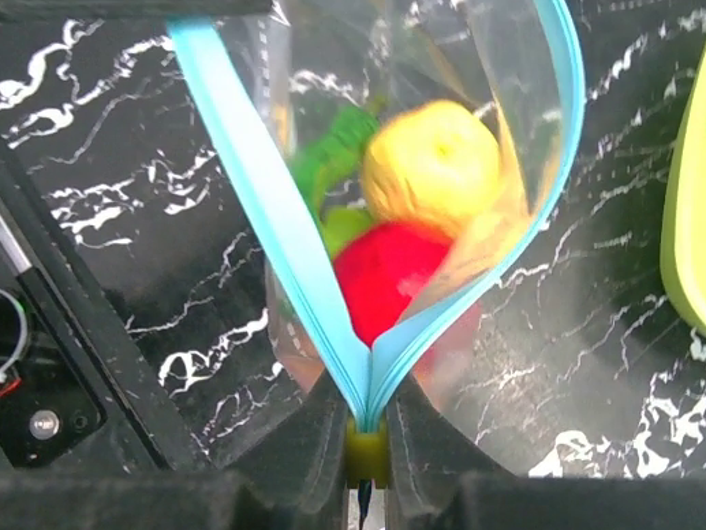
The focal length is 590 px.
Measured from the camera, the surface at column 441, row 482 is 73 millimeters away.
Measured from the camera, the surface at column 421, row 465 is 80 millimeters away.
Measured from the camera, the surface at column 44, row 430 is 410 millimeters away.
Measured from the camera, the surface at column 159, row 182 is 442 millimeters away.
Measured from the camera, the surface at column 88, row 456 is 406 millimeters away.
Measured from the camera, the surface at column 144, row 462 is 406 millimeters away.
